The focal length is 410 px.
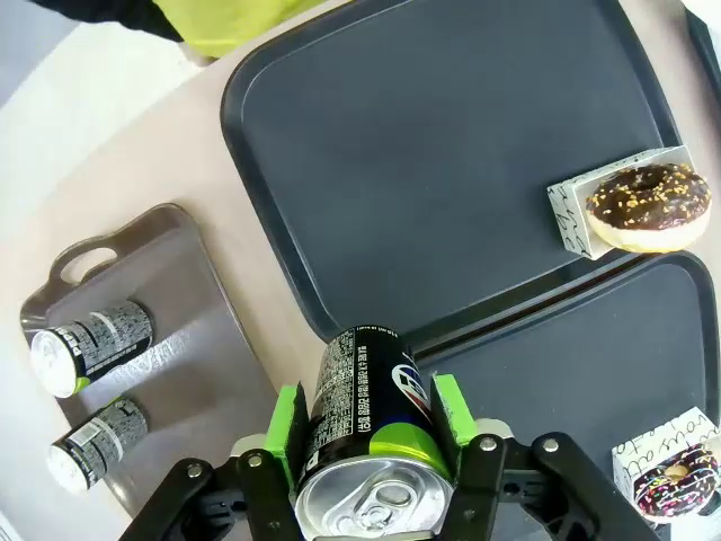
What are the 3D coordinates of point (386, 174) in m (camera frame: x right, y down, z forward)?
(0.013, -0.086, 0.291)

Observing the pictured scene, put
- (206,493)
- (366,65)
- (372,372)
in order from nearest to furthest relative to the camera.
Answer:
(206,493) < (372,372) < (366,65)

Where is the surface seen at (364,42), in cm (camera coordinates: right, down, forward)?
(-0.3, -18.8, 26.7)

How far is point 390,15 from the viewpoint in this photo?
0.853 ft

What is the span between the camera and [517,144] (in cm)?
27.6

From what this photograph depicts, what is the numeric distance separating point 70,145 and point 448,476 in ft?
1.392

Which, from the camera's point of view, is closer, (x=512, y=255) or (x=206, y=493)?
(x=206, y=493)

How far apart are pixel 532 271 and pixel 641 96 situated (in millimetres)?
179

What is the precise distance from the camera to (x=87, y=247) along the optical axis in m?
0.301

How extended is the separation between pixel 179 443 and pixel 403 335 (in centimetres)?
25.9

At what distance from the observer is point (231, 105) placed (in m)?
0.286

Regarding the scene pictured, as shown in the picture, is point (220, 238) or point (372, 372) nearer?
point (372, 372)

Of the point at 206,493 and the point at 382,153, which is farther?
the point at 382,153

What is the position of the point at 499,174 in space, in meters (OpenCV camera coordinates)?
(0.097, -0.087, 0.283)

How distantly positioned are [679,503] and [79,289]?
0.601 m

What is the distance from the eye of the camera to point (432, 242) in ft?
0.983

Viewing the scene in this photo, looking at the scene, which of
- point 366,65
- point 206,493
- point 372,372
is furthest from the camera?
point 366,65

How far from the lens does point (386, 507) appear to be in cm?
10.2

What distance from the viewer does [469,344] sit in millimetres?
316

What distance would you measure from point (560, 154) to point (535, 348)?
15.6 centimetres

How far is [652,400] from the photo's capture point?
315mm

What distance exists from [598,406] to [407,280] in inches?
8.40

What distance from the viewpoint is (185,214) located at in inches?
11.57
